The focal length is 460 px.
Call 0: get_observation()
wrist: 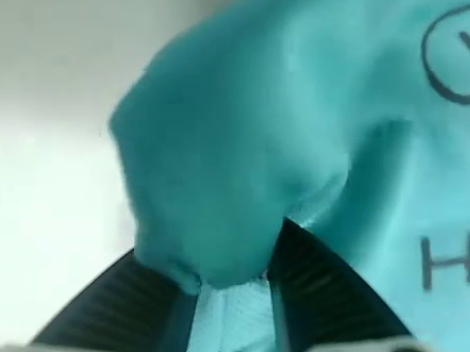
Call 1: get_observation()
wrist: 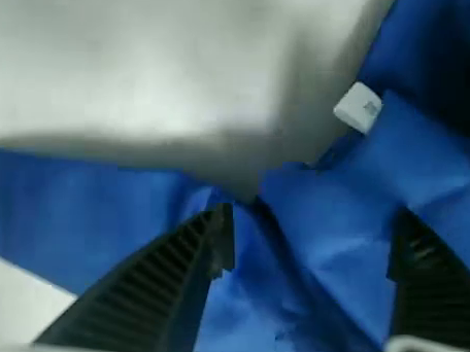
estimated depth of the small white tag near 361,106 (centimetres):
14.8
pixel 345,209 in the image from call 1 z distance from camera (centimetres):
12.9
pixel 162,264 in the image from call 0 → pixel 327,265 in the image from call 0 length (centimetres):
4.0
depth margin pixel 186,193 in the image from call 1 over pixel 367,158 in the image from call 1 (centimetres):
3.8
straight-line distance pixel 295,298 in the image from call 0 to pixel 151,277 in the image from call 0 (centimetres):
3.3
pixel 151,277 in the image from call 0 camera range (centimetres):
10.8
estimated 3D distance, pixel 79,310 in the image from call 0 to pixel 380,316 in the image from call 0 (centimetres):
5.9
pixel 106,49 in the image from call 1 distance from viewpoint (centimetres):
16.4
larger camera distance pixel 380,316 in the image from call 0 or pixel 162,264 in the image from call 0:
pixel 162,264 in the image from call 0
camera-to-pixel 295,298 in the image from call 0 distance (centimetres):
9.9
